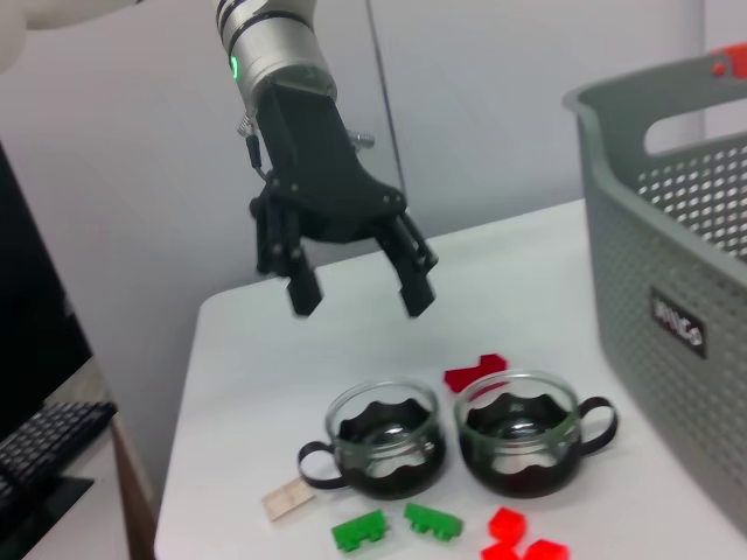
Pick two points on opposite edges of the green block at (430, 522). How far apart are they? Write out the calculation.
Physical size ≈ 3.3 cm
Opposite edges: (406, 514), (460, 532)
Size in pixels = √((460 − 406)² + (532 − 514)²) = 57 px
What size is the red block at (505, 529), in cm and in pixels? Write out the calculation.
Physical size ≈ 1.8 cm
Opposite edges: (498, 539), (518, 513)
Size in pixels = √((518 − 498)² + (539 − 513)²) = 33 px
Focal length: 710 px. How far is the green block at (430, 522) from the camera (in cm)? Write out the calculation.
Distance = focal length × physical size / size in pixels = 710 × 3.3 / 57 = 41.1 cm
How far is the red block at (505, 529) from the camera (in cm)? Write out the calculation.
Distance = focal length × physical size / size in pixels = 710 × 1.8 / 33 = 38.7 cm
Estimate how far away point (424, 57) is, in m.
0.760
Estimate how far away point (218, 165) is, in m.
0.767
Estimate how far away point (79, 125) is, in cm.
72.9
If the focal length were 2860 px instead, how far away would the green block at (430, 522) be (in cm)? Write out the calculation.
Distance = focal length × physical size / size in pixels = 2860 × 3.3 / 57 = 165.6 cm
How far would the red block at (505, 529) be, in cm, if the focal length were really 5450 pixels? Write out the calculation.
Distance = focal length × physical size / size in pixels = 5450 × 1.8 / 33 = 297.3 cm
